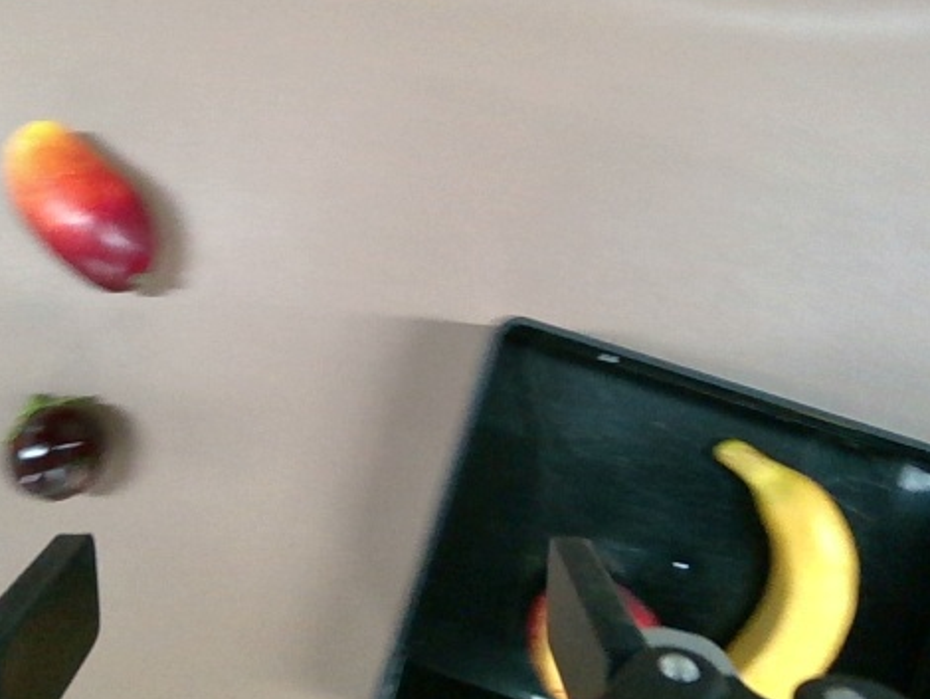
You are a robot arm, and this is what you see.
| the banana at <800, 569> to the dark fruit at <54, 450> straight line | 44 cm |
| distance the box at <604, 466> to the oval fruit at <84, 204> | 35 cm |
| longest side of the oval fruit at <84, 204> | 12 cm |
